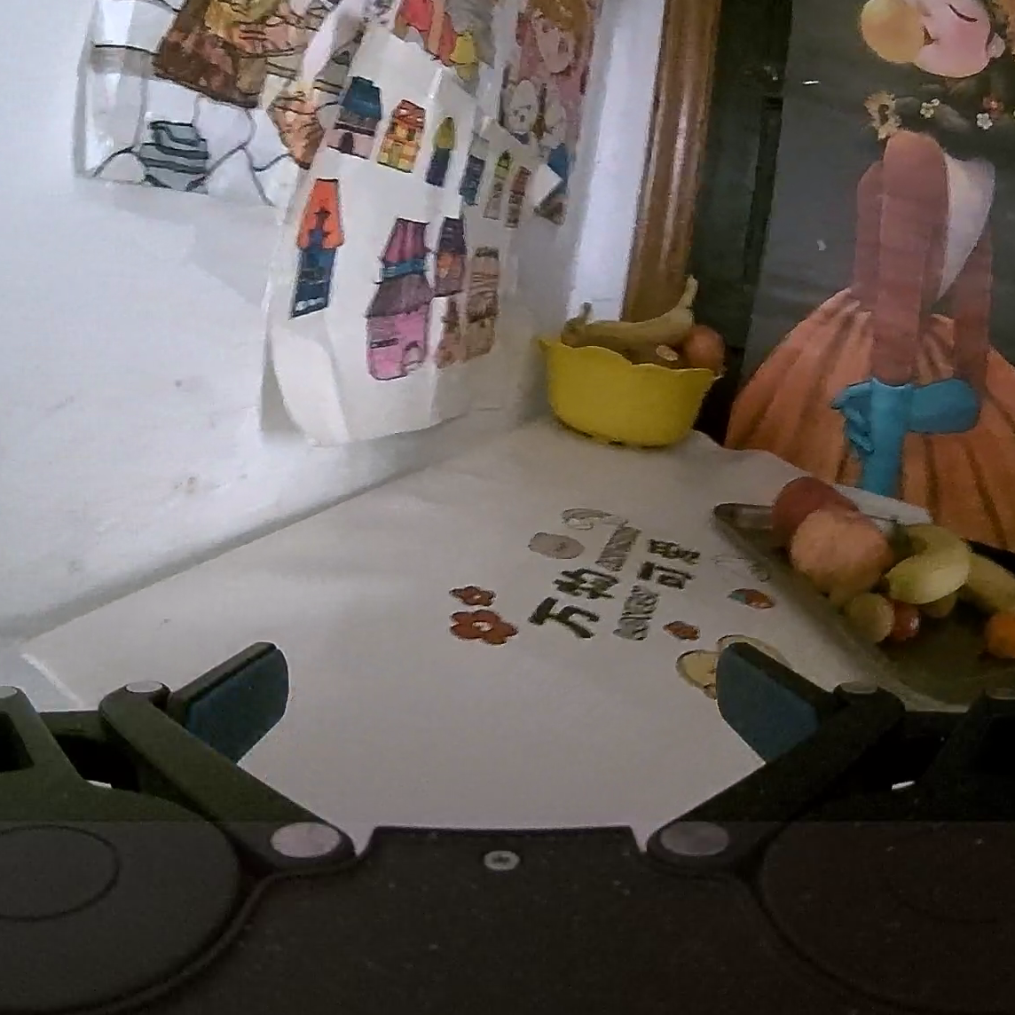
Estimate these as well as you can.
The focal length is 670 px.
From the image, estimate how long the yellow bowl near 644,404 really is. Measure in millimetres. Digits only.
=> 171
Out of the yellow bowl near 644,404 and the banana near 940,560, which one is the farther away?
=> yellow bowl
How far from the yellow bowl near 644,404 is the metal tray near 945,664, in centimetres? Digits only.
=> 42.7
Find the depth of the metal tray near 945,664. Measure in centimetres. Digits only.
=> 31.6
